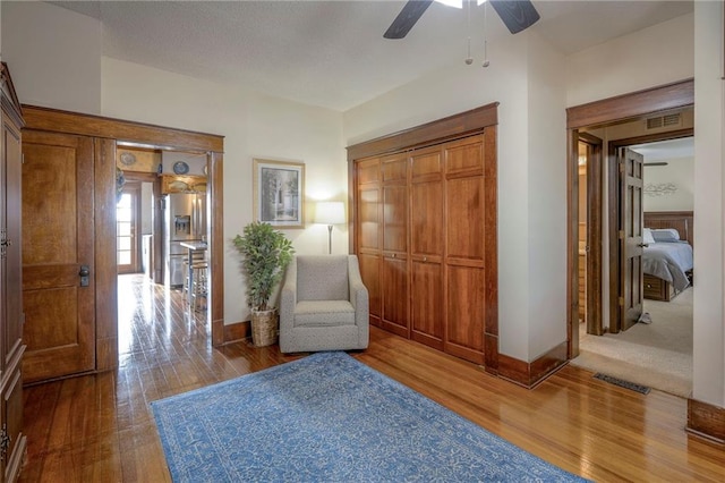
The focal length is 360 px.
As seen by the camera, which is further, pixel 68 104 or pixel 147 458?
pixel 68 104

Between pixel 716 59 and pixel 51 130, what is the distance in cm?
457

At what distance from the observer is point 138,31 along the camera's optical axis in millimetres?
2822

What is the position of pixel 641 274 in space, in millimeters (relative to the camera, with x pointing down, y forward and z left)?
(430, 4586, -3591)

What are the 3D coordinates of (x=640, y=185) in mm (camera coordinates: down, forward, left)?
(-708, 4500, -3509)

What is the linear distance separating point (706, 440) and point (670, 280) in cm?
430

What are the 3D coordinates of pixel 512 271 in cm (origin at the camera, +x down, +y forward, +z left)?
(25, 293, -123)

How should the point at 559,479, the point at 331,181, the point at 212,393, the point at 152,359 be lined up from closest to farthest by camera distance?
the point at 559,479, the point at 212,393, the point at 152,359, the point at 331,181

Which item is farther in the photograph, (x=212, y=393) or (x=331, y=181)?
(x=331, y=181)

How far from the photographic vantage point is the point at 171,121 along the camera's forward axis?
3.52m

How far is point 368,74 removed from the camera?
11.8ft

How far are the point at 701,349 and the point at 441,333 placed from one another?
6.29 feet

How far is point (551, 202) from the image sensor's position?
3047 millimetres

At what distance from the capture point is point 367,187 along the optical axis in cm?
446

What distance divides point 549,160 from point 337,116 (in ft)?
9.02

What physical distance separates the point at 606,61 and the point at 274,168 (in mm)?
3340

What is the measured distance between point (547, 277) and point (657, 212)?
7.28 meters

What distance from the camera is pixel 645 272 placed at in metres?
5.67

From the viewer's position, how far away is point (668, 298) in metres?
5.55

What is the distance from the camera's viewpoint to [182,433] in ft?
7.18

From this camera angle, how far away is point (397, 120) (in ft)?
13.0

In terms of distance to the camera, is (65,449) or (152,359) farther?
(152,359)

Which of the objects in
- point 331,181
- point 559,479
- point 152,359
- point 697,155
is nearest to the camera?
point 559,479
